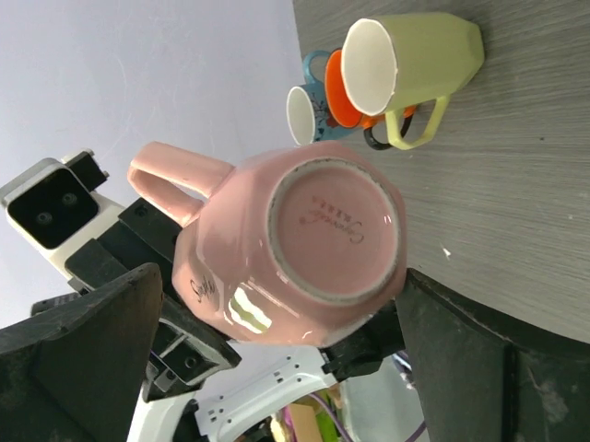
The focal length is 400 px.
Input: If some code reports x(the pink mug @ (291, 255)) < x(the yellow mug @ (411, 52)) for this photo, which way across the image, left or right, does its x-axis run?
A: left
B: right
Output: B
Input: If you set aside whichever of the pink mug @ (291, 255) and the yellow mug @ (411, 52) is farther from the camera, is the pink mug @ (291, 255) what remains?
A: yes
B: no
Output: A
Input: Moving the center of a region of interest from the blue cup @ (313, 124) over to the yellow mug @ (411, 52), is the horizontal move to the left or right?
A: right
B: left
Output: A
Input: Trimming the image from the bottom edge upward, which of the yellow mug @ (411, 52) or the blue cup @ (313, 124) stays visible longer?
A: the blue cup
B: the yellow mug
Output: B
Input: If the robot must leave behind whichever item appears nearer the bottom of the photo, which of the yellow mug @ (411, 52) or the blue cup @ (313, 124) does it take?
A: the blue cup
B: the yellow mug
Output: B
